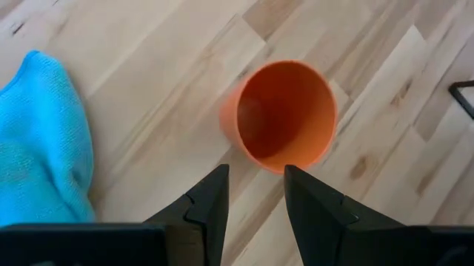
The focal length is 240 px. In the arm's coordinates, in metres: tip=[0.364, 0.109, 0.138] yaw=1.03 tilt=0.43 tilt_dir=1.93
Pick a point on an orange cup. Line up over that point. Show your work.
Orange cup: at (278, 114)
Where the gripper would land: (209, 151)
Error right in the image ≈ 0.069 m
Error up in the image ≈ 0.039 m
Image right, in the arm's axes = (cos(yaw), sin(yaw)) = (cos(1.03), sin(1.03)) = (0.515, 0.857)
Image up, in the arm's axes = (-sin(yaw), cos(yaw)) = (-0.857, 0.515)
Move = error right · image right + error up · image up = 0.069 · (0.515, 0.857) + 0.039 · (-0.857, 0.515) = (0.002, 0.079) m
Target = tip + move = (0.364, 0.109) + (0.002, 0.079) = (0.366, 0.188) m
Length of the move = √(0.002² + 0.079²) = 0.079 m
Lined up before moving (within 0.02 m)? 0.079 ≥ 0.02, so no
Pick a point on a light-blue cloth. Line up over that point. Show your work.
Light-blue cloth: at (47, 159)
Where the gripper would land: (209, 151)
Error right in the image ≈ -0.134 m
Error up in the image ≈ -0.001 m
Image right, in the arm's axes = (cos(yaw), sin(yaw)) = (cos(1.03), sin(1.03)) = (0.515, 0.857)
Image up, in the arm's axes = (-sin(yaw), cos(yaw)) = (-0.857, 0.515)
Move = error right · image right + error up · image up = -0.134 · (0.515, 0.857) + (-0.001) · (-0.857, 0.515) = (-0.068, -0.115) m
Target = tip + move = (0.364, 0.109) + (-0.068, -0.115) = (0.296, -0.006) m
Length of the move = √((-0.068)² + (-0.115)²) = 0.134 m
Lined up before moving (within 0.02 m)? 0.134 ≥ 0.02, so no
